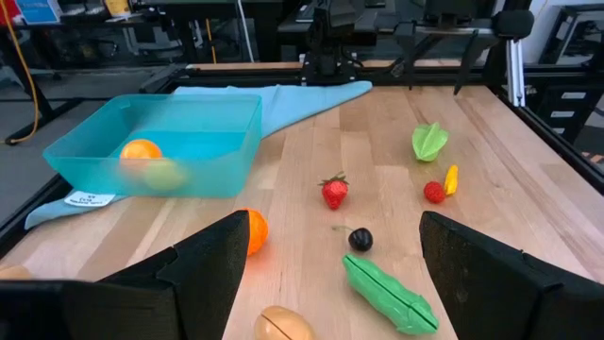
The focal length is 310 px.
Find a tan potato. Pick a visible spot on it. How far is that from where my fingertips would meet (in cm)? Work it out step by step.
Where the fingertips would meet: pixel (333, 226), depth: about 11.0 cm
Tan potato: pixel (281, 325), depth: about 22.5 cm
Ahead = object depth - fingertip depth = 22.5 - 11.0 = 11.5 cm
Right of the fingertips: about -2.7 cm
Down from the fingertips: about 9.4 cm
Distance = sqrt(ahead^2 + right^2 + down^2) = sqrt(11.5^2 + (-2.7)^2 + 9.4^2) = 15.1 cm
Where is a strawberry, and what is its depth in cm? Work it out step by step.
Pixel: (334, 190)
Edges: (330, 179), (342, 202)
Span in the image = sqrt((342 - 330)^2 + (202 - 179)^2) = 26 px
True span: about 3.1 cm
Distance = focal length * true span / span in the image = 310 * 3.1 / 26 = 37.0 cm
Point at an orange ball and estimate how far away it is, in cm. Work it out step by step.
Pixel: (259, 226)
Edges: (254, 211), (258, 249)
Span in the image = sqrt((258 - 254)^2 + (249 - 211)^2) = 38 px
True span: about 3.9 cm
Distance = focal length * true span / span in the image = 310 * 3.9 / 38 = 31.8 cm
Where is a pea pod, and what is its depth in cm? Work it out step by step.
Pixel: (399, 303)
Edges: (375, 308), (400, 283)
Span in the image = sqrt((400 - 375)^2 + (308 - 283)^2) = 35 px
True span: about 3.0 cm
Distance = focal length * true span / span in the image = 310 * 3.0 / 35 = 26.6 cm
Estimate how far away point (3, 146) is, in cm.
216.2
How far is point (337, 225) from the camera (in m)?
0.35
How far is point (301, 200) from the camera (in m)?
0.39
